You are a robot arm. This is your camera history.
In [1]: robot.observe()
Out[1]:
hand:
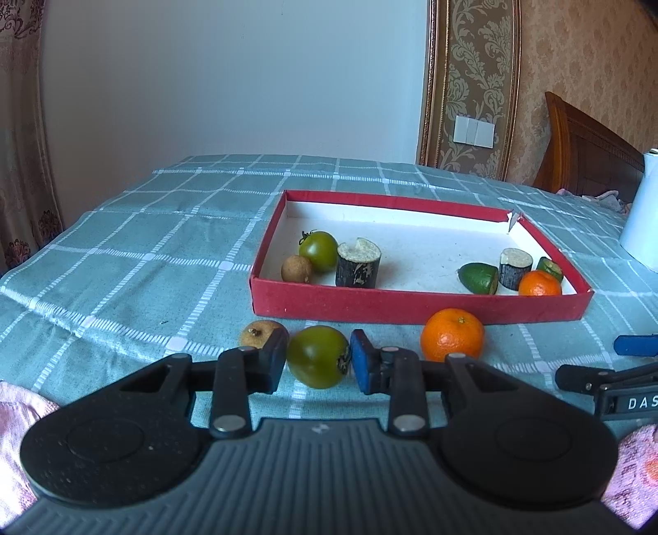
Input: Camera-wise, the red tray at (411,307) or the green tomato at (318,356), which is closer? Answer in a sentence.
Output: The green tomato sits closer.
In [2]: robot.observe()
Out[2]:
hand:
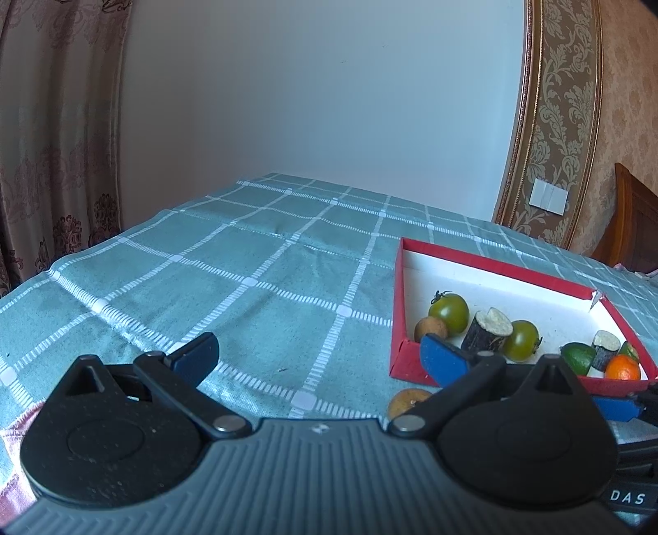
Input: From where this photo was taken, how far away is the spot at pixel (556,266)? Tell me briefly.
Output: Somewhere near 45.6 cm.
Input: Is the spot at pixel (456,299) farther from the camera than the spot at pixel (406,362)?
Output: yes
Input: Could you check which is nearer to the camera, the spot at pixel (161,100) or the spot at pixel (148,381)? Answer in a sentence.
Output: It looks like the spot at pixel (148,381) is nearer.
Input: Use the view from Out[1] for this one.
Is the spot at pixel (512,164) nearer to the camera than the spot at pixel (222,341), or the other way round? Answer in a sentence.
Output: The spot at pixel (222,341) is nearer the lens.
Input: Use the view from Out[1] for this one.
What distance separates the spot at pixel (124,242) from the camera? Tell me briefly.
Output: 30.4 cm, roughly.
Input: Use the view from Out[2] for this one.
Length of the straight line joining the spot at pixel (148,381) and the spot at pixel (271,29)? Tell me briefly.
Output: Straight line: 92.1 cm.
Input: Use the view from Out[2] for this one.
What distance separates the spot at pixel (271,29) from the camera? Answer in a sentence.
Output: The camera is 67.7 cm from the spot at pixel (271,29).
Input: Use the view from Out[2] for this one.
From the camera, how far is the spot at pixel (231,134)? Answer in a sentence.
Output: That's 80.9 cm.
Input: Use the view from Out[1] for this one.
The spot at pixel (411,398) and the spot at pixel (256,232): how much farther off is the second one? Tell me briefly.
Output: Close to 26.7 cm.
